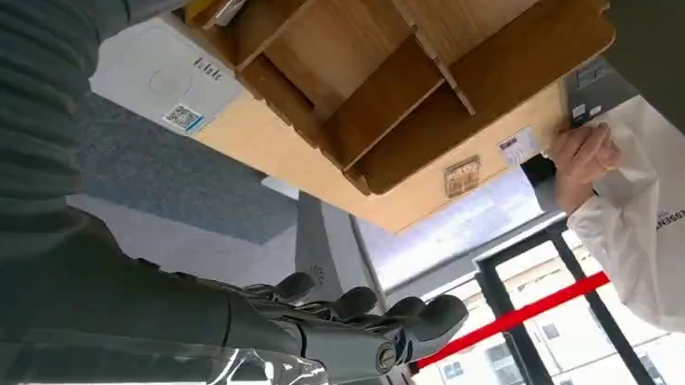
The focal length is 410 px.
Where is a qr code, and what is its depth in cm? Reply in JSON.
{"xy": [181, 116], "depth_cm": 33.1}
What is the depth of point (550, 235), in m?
3.45
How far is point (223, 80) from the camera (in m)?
0.31
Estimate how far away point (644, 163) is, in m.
0.62
